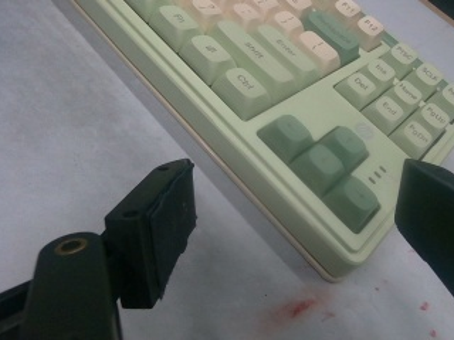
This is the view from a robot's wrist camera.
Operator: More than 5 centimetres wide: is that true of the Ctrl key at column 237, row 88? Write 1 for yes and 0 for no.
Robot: 0
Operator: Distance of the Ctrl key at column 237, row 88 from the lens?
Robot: 12.9 centimetres
